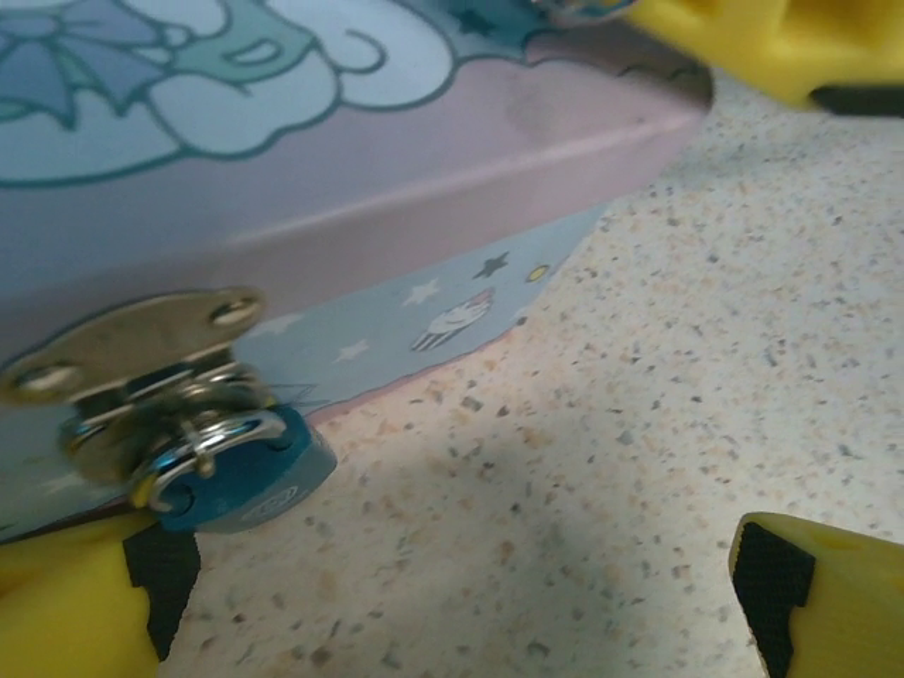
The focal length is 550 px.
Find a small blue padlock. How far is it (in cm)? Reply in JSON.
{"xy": [269, 459], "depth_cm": 7.7}
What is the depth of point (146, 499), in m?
0.064
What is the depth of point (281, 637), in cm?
9.6
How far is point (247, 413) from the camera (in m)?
0.069
